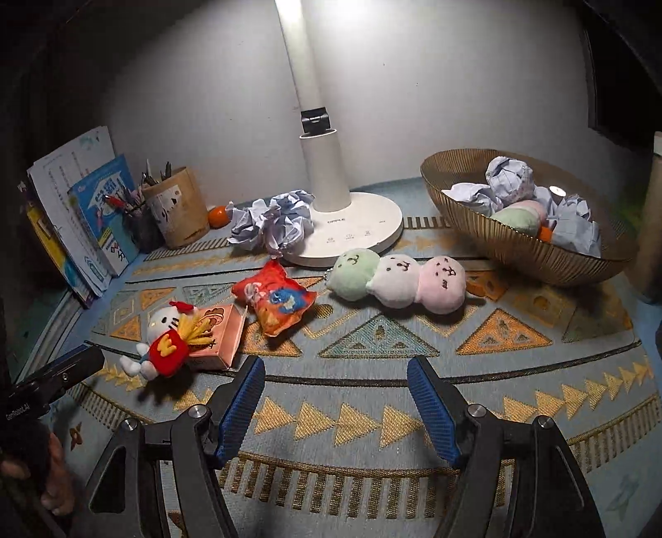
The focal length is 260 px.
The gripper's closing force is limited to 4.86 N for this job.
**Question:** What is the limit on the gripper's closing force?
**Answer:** The closing force is limited to 4.86 N.

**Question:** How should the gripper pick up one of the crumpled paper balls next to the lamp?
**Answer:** Close the jaws gently around the paper ball and avoid bumping the lamp base.

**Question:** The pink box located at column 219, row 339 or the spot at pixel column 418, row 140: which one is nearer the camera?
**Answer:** the pink box located at column 219, row 339

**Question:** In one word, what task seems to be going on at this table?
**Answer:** Tidying

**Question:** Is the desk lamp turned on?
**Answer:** Yes, the desk lamp is lit.

